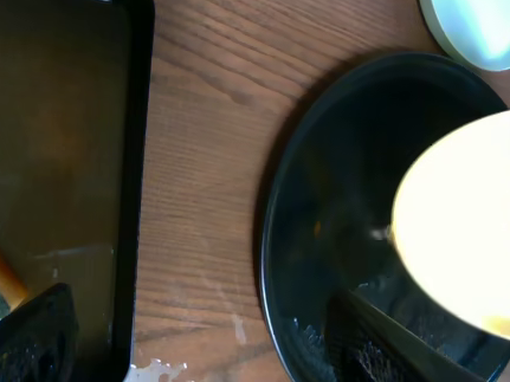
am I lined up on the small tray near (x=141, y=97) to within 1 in No.
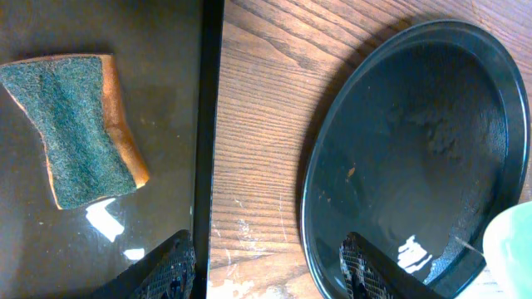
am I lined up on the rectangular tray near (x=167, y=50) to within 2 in No.
